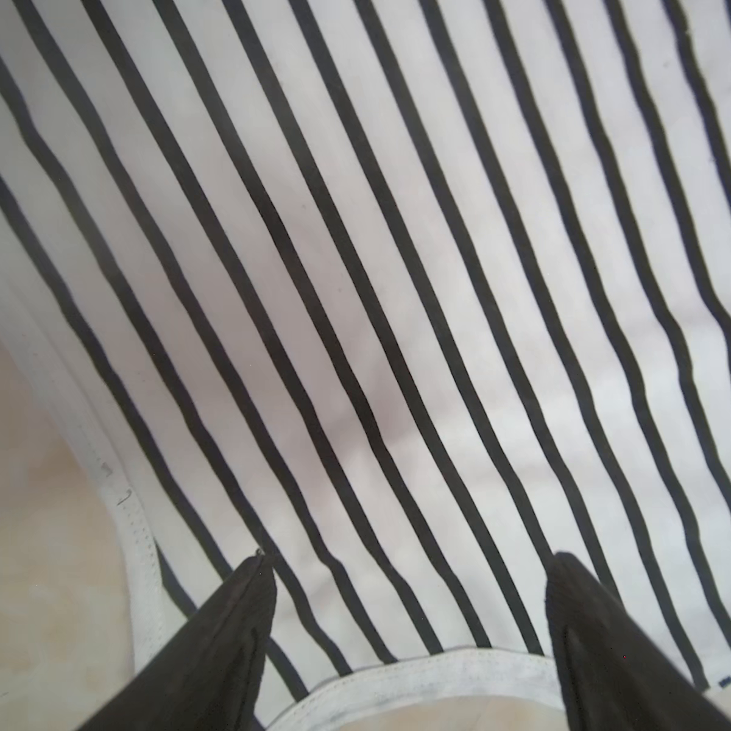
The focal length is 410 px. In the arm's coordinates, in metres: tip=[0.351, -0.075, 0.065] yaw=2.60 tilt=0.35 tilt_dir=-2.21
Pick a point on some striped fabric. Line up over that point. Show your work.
Striped fabric: pixel (473, 285)
Spot straight below the gripper: (392, 482)
Gap right in the picture ≈ 0.029 m
Gap up in the picture ≈ 0.066 m
Picture right, in the arm's axes = (cos(yaw), sin(yaw)) = (cos(2.60), sin(2.60)) = (-0.857, 0.516)
Picture up, in the arm's axes = (-sin(yaw), cos(yaw)) = (-0.516, -0.857)
Move = gap right × picture right + gap up × picture up = 0.029 × (-0.857, 0.516) + 0.066 × (-0.516, -0.857) = (-0.059, -0.042) m
New position = tip + move = (0.351, -0.075) + (-0.059, -0.042) = (0.292, -0.117) m
Distance to move = √((-0.059)² + (-0.042)²) = 0.072 m
Lined up already (within 0.02 m)? 0.072 ≥ 0.02, so no
